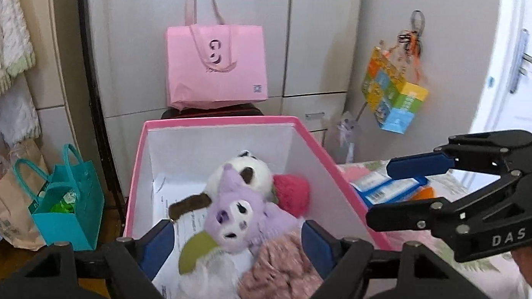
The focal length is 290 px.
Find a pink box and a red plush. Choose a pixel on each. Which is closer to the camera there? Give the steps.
Pink box: pixel (323, 167), depth ≈ 31.1 cm
Red plush: pixel (290, 190), depth ≈ 35.0 cm
Depths: 31.1 < 35.0
Answer: pink box
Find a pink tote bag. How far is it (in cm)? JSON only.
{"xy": [215, 71], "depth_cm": 86.9}
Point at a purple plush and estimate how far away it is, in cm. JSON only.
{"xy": [235, 217], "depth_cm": 30.1}
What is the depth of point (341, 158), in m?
1.264
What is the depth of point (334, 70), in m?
1.155
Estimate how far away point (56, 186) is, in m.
0.830
